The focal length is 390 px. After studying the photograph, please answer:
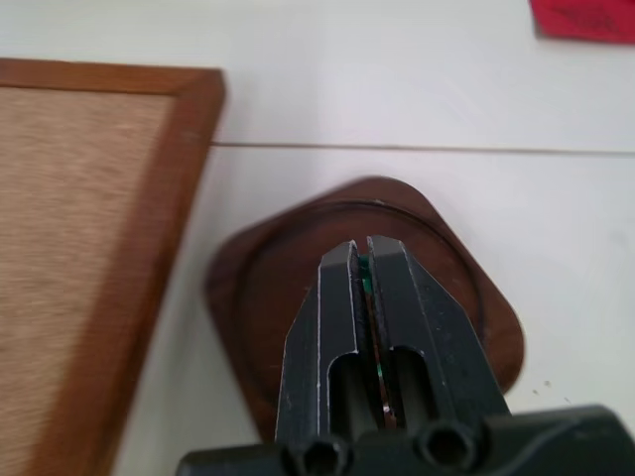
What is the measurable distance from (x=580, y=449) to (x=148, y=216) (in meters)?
0.14

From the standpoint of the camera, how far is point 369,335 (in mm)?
72

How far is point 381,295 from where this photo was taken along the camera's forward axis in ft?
0.24

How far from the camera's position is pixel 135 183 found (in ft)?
0.50

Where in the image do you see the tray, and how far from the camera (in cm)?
(257, 289), 13.9 cm

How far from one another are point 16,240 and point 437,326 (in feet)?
0.48

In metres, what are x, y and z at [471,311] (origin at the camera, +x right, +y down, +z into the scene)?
(0.057, 0.027, 0.141)

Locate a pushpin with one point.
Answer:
(364,264)

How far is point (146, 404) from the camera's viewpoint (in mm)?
122

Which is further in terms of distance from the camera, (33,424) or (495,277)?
(495,277)

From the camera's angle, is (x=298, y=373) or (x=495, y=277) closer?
(x=298, y=373)

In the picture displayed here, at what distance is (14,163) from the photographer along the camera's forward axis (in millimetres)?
152

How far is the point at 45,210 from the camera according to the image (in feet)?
0.47

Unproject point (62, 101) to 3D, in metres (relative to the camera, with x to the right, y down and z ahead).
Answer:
(-0.110, -0.060, 0.169)

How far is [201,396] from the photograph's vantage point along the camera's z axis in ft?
0.41

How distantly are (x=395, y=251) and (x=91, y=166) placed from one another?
0.13m

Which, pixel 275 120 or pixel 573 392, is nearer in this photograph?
pixel 573 392

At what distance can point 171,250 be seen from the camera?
0.14 meters

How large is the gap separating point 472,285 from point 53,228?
0.16m
